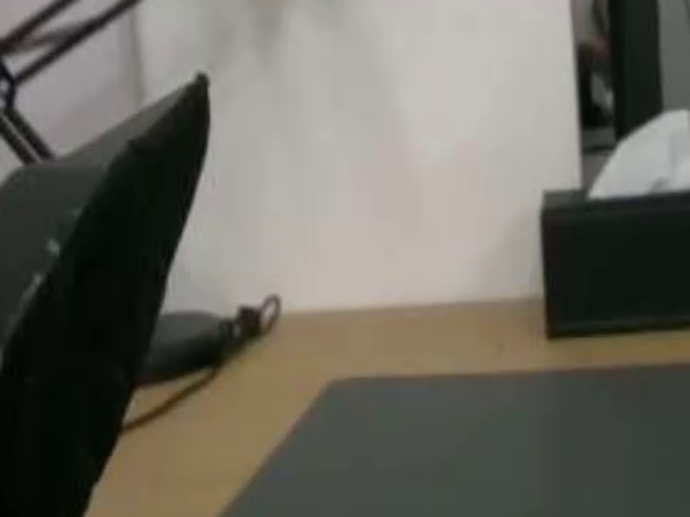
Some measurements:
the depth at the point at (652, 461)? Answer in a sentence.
The distance between the camera and the point at (652, 461) comes out to 19.2 inches.
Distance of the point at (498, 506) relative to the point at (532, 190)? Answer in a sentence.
The distance from the point at (532, 190) to the point at (498, 506) is 18.0 inches.
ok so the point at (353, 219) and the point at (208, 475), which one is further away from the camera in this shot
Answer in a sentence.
Given the point at (353, 219) and the point at (208, 475), the farther one from the lens is the point at (353, 219).
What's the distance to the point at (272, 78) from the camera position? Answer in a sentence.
As far as I can tell, the point at (272, 78) is 37.2 inches from the camera.
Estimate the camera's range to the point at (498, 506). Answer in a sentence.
Measured from the camera, the point at (498, 506) is 18.7 inches away.
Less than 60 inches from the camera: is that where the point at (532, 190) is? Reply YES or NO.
YES
